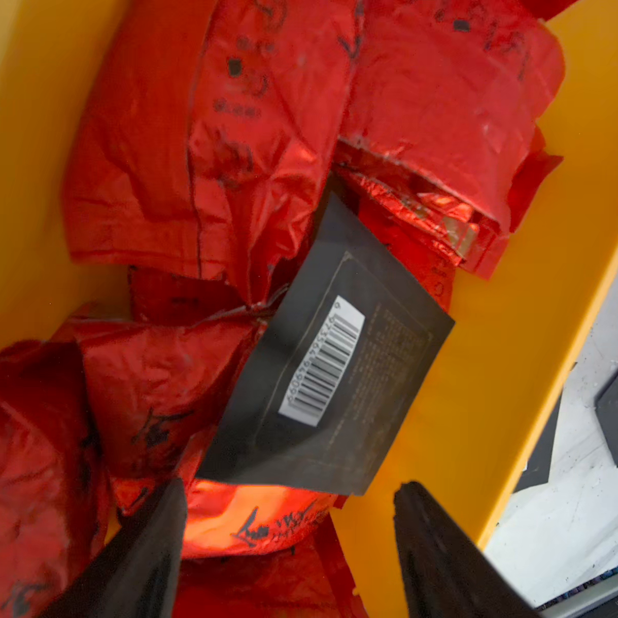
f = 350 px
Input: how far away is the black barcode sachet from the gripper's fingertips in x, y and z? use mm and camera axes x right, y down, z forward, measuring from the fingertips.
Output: 13, -34, 7
